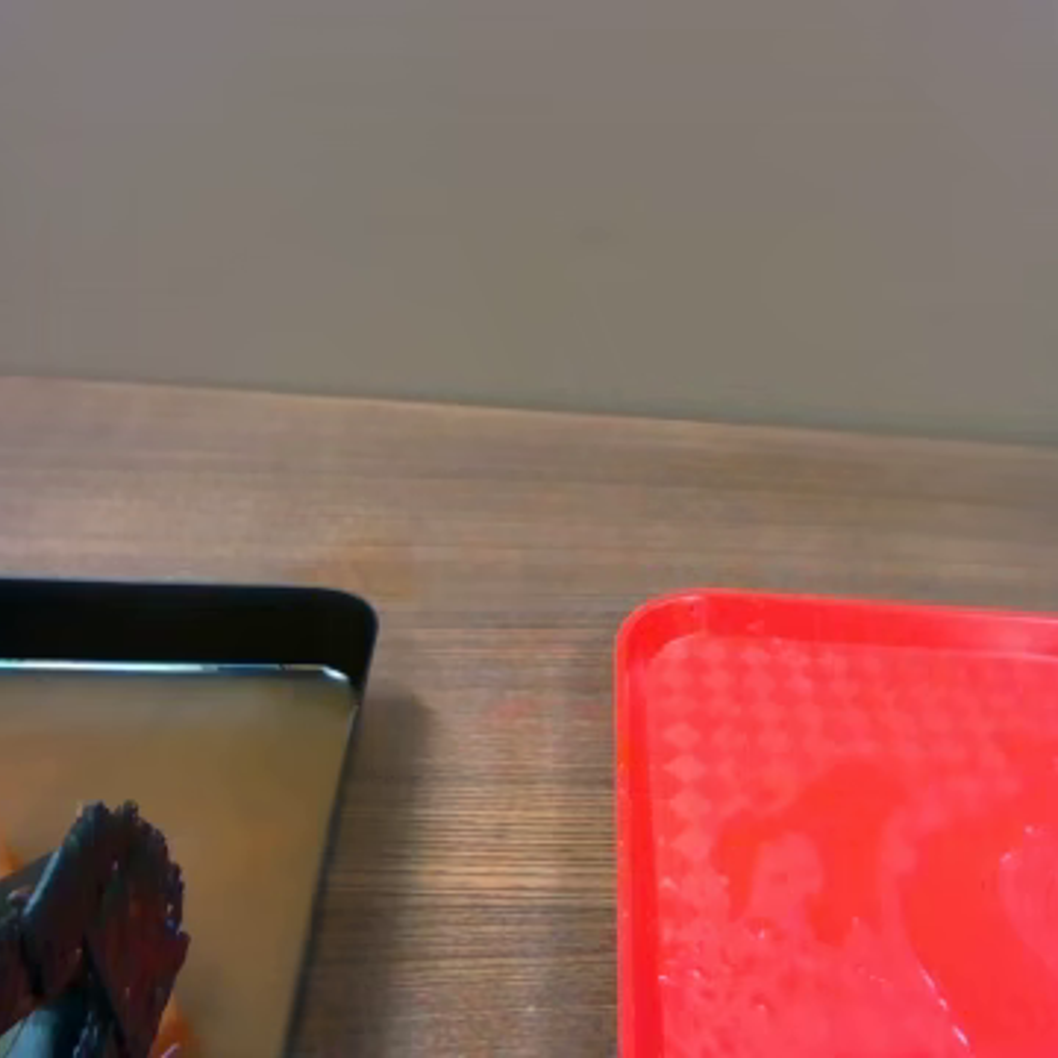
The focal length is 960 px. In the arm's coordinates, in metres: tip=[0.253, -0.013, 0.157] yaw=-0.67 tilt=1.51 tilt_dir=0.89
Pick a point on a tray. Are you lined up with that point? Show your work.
Tray: at (897, 762)
Where the gripper would land if it went straight down: below the image
Gap right in the image ≈ 0.117 m
Gap up in the image ≈ 0.207 m
Image right, in the arm's axes = (cos(yaw), sin(yaw)) = (cos(-0.67), sin(-0.67)) = (0.784, -0.621)
Image up, in the arm's axes = (-sin(yaw), cos(yaw)) = (0.621, 0.784)
Move = gap right * image right + gap up * image up = 0.117 * (0.784, -0.621) + 0.207 * (0.621, 0.784) = (0.220, 0.090) m
New position = tip + move = (0.253, -0.013) + (0.220, 0.090) = (0.473, 0.077) m
Distance to move = sqrt(0.220^2 + 0.090^2) = 0.238 m
Lined up (within 0.02 m)? 0.238 >= 0.02, so no
